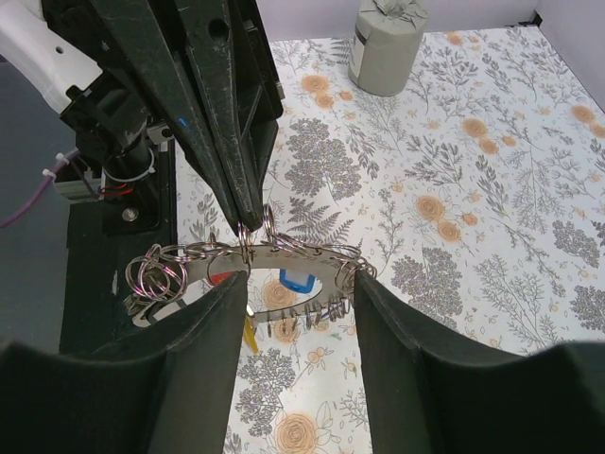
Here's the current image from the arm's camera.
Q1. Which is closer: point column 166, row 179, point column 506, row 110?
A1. point column 166, row 179

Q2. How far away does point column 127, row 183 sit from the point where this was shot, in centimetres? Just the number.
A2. 48.0

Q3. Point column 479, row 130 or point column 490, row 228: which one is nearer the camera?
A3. point column 490, row 228

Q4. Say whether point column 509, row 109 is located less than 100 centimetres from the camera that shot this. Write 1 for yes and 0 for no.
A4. 1

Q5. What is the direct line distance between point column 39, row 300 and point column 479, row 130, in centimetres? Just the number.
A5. 64.5

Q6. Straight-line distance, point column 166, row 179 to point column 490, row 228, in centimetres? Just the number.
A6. 43.9

